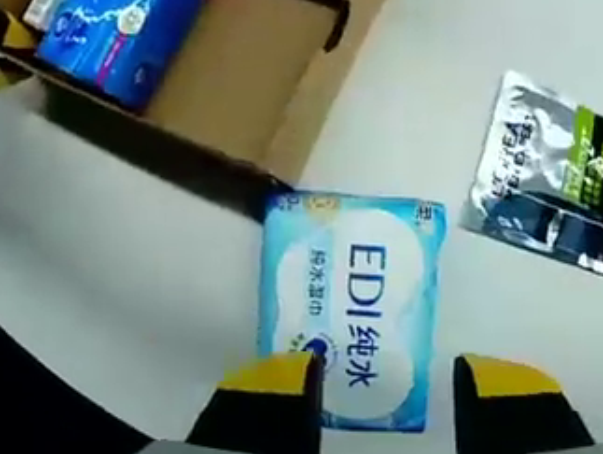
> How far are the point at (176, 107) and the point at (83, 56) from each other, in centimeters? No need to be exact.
8
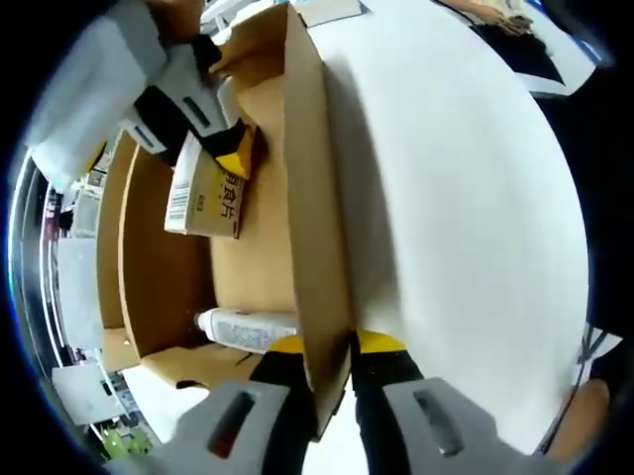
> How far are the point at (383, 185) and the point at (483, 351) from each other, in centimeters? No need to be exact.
15
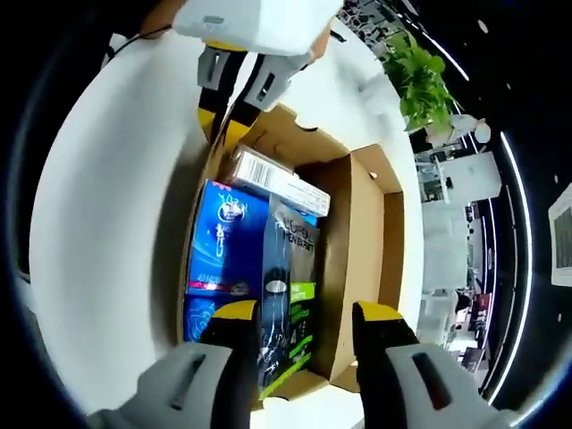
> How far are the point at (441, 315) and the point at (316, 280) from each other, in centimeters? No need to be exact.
109
